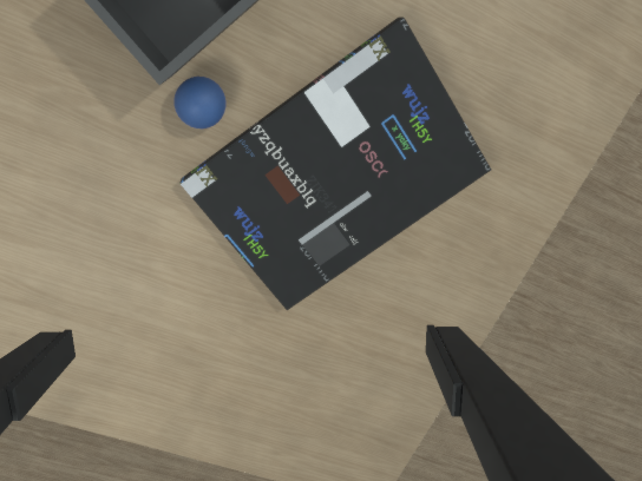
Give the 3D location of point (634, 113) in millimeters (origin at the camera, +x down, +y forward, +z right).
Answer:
(-319, 1375, 784)

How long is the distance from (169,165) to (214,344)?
0.587 feet

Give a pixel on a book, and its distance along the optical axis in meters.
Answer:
[339,166], 0.454 meters

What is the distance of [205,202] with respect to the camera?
448 mm

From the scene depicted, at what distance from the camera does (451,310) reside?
21.37 inches

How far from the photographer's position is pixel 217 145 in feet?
1.48

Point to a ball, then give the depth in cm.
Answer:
(200, 103), 39.7 cm

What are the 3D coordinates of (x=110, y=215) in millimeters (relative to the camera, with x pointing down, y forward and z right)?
(-22, 457, -181)

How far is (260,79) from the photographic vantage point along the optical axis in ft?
1.43

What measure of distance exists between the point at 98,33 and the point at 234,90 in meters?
0.11

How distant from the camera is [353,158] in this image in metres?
0.45

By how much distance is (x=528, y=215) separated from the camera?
1.695ft

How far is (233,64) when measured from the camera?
1.405 feet

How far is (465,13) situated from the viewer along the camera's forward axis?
44.1cm

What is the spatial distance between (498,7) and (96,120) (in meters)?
0.34
